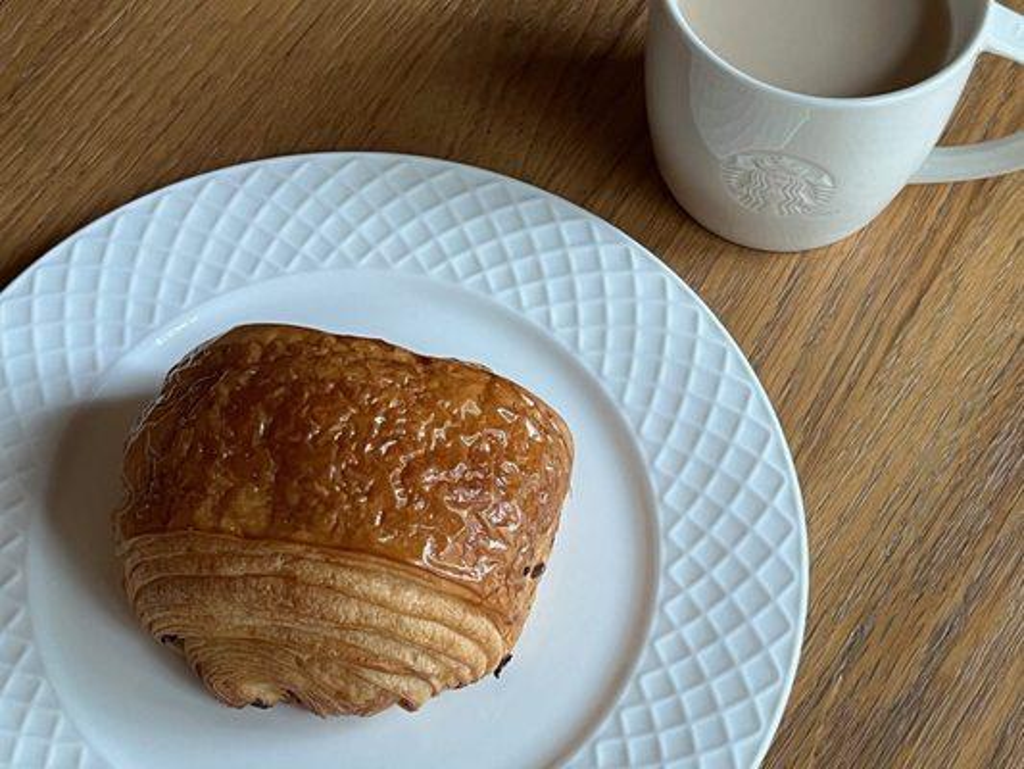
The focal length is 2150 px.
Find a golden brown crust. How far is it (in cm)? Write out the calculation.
Pixel: (339, 518)
Opposite edges: (116, 518), (558, 518)
Apparent size = 558 - 116 = 442 px
Real size ≈ 11.5 cm
Depth = focal length · real size / apparent size = 2150 · 11.5 / 442 = 55.9 cm
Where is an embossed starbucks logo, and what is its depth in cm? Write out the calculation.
Pixel: (777, 183)
Opposite edges: (723, 172), (834, 193)
Apparent size = √((834 - 723)² + (193 - 172)²) = 113 px
Real size ≈ 3.3 cm
Depth = focal length · real size / apparent size = 2150 · 3.3 / 113 = 62.8 cm
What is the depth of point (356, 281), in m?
0.644
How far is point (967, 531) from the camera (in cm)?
62.8
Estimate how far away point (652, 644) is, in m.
0.593
